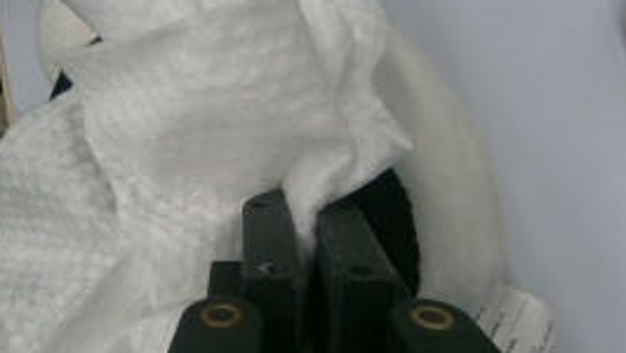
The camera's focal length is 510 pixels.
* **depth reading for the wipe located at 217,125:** 11 centimetres
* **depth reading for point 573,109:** 26 centimetres
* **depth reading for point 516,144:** 26 centimetres
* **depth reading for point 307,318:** 9 centimetres
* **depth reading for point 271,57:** 11 centimetres
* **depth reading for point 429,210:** 14 centimetres
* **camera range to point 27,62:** 28 centimetres
